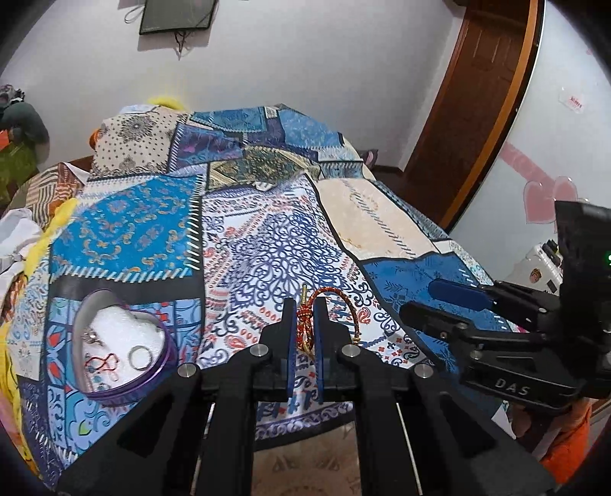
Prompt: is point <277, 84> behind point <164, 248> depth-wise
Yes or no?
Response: Yes

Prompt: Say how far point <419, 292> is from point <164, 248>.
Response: 291 millimeters

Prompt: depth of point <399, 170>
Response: 2197 millimeters

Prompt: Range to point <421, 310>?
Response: 138 millimeters

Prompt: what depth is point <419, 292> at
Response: 228 millimeters

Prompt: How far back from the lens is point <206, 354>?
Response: 144 millimeters

